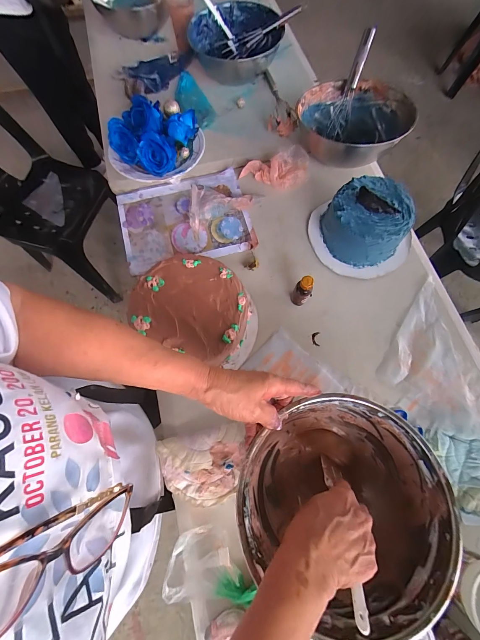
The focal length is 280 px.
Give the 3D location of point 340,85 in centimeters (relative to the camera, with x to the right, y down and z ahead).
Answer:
(23.0, -53.4, 63.0)

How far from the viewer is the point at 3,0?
0.845m

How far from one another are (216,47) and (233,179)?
17.64 inches

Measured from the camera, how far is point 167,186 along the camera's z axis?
64.0 cm

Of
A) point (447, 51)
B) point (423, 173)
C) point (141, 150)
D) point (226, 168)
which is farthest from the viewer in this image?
point (447, 51)

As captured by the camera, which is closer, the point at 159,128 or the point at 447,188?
the point at 159,128

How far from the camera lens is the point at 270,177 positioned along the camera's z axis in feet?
2.010

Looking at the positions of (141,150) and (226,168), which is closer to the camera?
(141,150)

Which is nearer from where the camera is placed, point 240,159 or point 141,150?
point 141,150

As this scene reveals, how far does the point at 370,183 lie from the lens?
531mm

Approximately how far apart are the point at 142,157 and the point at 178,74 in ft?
1.176

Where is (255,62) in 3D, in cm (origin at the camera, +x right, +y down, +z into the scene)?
(3.7, -62.2, 66.9)

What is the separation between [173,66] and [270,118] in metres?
0.360

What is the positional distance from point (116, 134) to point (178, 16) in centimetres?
43.1

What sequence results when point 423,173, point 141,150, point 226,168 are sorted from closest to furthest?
1. point 141,150
2. point 226,168
3. point 423,173

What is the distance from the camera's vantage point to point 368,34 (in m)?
0.587

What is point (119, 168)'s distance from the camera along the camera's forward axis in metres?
0.617

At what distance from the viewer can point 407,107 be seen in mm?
588

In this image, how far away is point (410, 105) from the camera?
585mm

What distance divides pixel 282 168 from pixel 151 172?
0.977 ft

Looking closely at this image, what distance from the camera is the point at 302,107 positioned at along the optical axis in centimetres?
62.6

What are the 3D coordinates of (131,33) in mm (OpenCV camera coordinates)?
(-323, -852, 824)

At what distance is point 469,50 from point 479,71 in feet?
0.570
